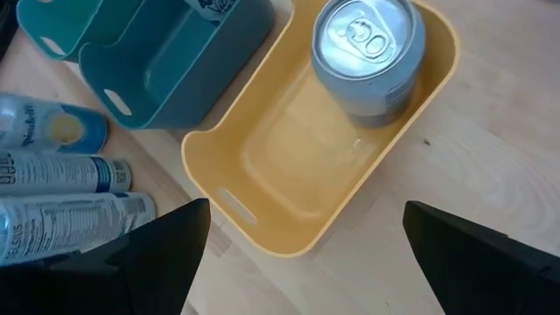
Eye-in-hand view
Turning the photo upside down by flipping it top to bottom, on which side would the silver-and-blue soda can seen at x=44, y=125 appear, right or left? left
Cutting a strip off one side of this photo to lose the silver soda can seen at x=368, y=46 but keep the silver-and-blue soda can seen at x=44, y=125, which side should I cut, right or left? right
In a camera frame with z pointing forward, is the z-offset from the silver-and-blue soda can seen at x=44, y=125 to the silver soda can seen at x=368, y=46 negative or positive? negative
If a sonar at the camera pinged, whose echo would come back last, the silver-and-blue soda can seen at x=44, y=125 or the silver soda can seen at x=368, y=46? the silver-and-blue soda can
